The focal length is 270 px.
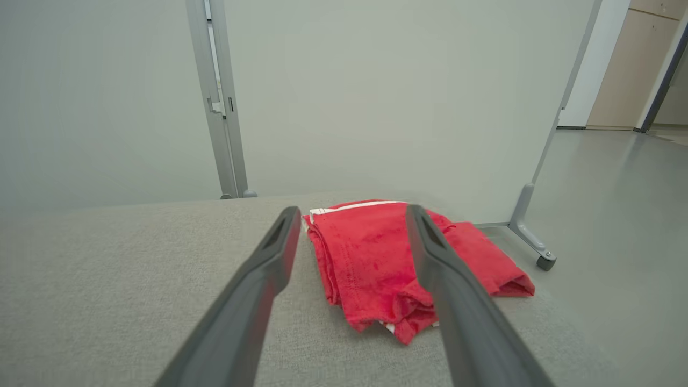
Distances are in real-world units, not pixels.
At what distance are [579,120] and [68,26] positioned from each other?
4.386 m

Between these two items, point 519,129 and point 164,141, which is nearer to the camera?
point 164,141

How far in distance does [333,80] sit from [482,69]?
400 mm

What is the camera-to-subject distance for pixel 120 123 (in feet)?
1.942

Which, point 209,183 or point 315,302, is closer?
point 315,302

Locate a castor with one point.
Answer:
(546,264)

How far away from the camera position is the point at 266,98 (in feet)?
2.051

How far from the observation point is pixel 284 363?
0.218 metres

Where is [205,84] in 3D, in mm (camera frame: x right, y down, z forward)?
(-310, -244, 588)

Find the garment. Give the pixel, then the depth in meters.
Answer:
(371, 258), 0.254 meters

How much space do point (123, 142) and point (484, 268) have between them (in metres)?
0.778

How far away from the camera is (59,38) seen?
49.3cm

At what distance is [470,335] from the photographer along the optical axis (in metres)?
0.061

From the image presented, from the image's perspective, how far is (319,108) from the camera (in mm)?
660

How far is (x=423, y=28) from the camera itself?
612mm

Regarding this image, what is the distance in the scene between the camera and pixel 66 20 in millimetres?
481

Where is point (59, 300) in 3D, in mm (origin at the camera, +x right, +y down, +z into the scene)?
(-284, 108, 249)

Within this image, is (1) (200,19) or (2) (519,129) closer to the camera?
(1) (200,19)

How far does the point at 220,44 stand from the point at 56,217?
0.431 metres
